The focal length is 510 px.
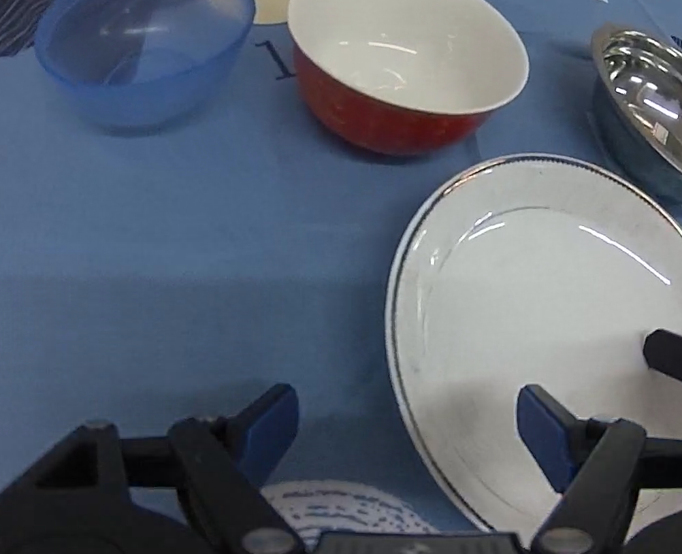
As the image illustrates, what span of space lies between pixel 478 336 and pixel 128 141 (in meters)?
0.18

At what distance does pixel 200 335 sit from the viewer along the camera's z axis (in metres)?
0.18

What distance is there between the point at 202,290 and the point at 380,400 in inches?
3.10

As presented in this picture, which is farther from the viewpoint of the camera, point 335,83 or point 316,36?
point 316,36

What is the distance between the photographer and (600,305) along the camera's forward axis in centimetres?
20.9

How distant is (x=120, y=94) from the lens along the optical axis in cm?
17.6

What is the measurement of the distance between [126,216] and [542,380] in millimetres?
184

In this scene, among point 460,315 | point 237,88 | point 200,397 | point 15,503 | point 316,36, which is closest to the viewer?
point 15,503

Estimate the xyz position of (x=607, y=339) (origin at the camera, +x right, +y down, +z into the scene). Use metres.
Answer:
(0.118, 0.029, 0.203)

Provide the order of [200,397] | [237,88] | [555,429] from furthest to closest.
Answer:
[237,88], [200,397], [555,429]

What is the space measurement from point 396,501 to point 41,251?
0.555ft

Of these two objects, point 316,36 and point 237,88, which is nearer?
point 316,36

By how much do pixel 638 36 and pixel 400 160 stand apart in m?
0.20

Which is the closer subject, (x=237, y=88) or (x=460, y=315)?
(x=460, y=315)

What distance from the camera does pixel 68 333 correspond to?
0.17m

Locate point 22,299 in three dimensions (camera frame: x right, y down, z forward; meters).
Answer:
(-0.129, 0.009, 0.174)

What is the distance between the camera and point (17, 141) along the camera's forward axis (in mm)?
203

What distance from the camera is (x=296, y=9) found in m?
0.19

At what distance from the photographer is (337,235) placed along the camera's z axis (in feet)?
0.69

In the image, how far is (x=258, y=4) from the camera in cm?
27.3

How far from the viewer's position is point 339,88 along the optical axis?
0.18 meters

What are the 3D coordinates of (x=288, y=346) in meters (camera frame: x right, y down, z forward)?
(-0.020, 0.026, 0.187)

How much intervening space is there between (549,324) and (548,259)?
1.18 inches
